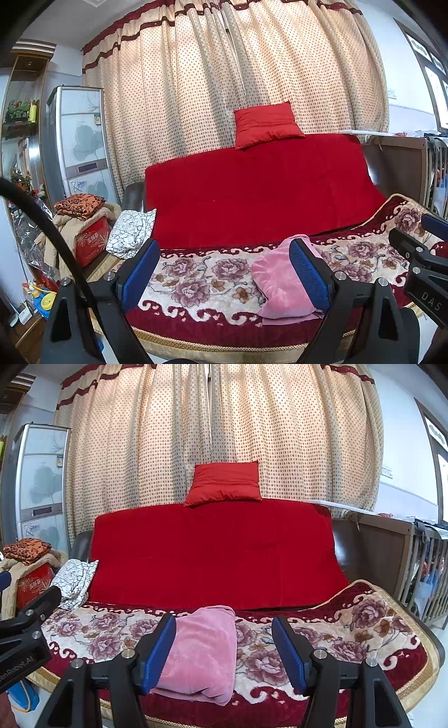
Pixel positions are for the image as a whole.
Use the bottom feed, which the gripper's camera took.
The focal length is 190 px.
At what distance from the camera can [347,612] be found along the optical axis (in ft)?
1.89

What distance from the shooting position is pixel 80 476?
1.09 meters

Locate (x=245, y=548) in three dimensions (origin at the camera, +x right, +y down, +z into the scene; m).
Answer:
(0.098, 0.011, 0.854)

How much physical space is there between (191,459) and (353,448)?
1218 millimetres

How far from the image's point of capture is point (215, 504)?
0.95 m

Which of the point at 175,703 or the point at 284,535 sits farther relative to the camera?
the point at 284,535

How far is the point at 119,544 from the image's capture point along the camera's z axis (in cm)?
93.7

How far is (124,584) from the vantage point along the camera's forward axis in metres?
0.84

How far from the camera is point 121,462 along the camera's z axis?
110.2 centimetres

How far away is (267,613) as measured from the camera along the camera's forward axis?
0.70m

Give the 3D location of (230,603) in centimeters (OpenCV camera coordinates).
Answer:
(2.8, 24.4, 76.0)

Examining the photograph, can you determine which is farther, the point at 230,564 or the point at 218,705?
the point at 230,564

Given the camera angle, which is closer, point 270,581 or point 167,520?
point 270,581

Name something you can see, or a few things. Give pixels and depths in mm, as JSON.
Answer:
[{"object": "sofa", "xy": [325, 644], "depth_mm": 469}, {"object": "pink garment", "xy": [201, 656], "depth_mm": 355}]

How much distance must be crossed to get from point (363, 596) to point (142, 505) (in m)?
1.34

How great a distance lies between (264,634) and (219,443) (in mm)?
1150

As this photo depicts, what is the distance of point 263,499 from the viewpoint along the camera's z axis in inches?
36.93

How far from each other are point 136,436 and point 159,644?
140.7 centimetres
